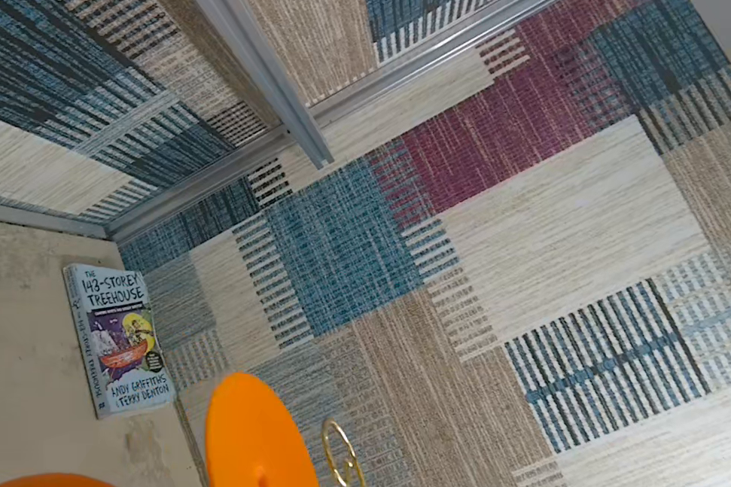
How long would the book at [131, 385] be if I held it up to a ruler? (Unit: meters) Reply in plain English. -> Best guess, 0.196 metres.
